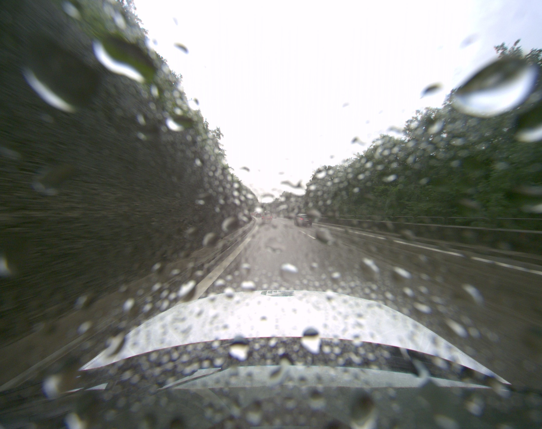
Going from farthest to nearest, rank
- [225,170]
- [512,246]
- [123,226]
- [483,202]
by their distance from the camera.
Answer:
[225,170] → [483,202] → [512,246] → [123,226]

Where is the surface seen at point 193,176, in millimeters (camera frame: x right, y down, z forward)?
(-3866, -1705, 9635)

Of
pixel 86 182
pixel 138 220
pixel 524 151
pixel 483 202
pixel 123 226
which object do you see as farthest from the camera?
pixel 483 202

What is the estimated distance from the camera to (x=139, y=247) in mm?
4616

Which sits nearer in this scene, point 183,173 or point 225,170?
point 183,173

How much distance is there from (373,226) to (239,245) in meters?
11.6

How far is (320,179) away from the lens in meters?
65.7

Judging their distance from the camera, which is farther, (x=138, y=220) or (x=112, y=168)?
(x=138, y=220)

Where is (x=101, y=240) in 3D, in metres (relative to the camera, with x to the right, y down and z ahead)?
(-3.18, 0.49, 3.72)

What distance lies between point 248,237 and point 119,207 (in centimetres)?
876

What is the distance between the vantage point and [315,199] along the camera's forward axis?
58.2 meters

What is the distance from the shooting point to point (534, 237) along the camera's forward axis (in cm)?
634

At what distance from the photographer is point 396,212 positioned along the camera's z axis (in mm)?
23631

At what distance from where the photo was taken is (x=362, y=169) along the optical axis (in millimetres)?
39936

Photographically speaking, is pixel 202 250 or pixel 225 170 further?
pixel 225 170

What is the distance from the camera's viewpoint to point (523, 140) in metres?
10.6

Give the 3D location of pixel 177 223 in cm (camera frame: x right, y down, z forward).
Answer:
(-330, 33, 685)

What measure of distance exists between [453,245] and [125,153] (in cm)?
1186

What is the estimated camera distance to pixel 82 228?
136 inches

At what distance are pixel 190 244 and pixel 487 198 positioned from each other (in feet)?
54.4

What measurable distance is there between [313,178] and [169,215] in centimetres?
6123

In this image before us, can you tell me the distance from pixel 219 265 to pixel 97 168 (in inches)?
146

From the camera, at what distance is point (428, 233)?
10665mm
